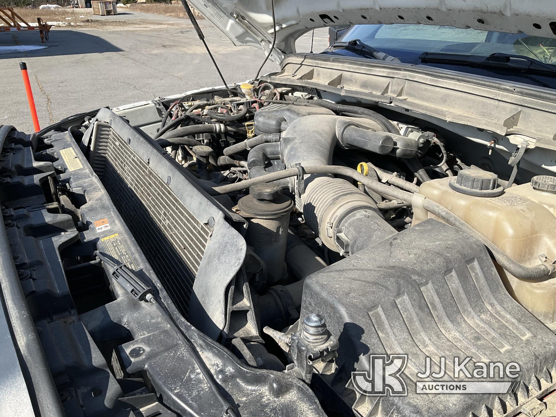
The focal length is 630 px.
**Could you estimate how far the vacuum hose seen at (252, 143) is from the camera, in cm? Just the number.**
159.3

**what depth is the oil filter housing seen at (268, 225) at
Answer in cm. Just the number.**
117.1

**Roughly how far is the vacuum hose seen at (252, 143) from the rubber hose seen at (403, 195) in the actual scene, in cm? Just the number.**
55.4

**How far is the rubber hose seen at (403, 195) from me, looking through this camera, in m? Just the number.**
1.146

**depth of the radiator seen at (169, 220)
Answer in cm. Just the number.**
117.9

